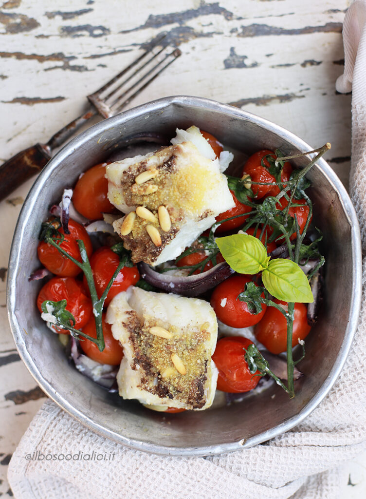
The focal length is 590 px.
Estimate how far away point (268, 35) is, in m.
0.400
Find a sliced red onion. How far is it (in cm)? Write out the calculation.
Location: (187, 280)
Endpoints: (144, 279), (233, 272)
Apparent size = √((233 - 144)² + (279 - 272)²) = 89 px
Actual size ≈ 5.6 cm
Depth = focal length × actual size / apparent size = 590 × 5.6 / 89 = 37.1 cm
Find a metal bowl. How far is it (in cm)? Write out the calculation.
Location: (211, 420)
Endpoints: (157, 101), (217, 453)
Apparent size = √((217 - 157)² + (453 - 101)²) = 357 px
Actual size ≈ 21.5 cm
Depth = focal length × actual size / apparent size = 590 × 21.5 / 357 = 35.5 cm
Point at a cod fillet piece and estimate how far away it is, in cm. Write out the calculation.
Location: (165, 349)
Endpoints: (132, 286), (197, 410)
Apparent size = √((197 - 132)² + (410 - 286)²) = 140 px
Actual size ≈ 8.3 cm
Depth = focal length × actual size / apparent size = 590 × 8.3 / 140 = 35.0 cm
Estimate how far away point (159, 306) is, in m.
0.352
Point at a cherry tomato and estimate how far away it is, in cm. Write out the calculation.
Location: (69, 247)
Endpoints: (48, 270), (84, 229)
Apparent size = √((84 - 48)² + (270 - 229)²) = 55 px
Actual size ≈ 3.4 cm
Depth = focal length × actual size / apparent size = 590 × 3.4 / 55 = 36.5 cm
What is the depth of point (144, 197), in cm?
32.9
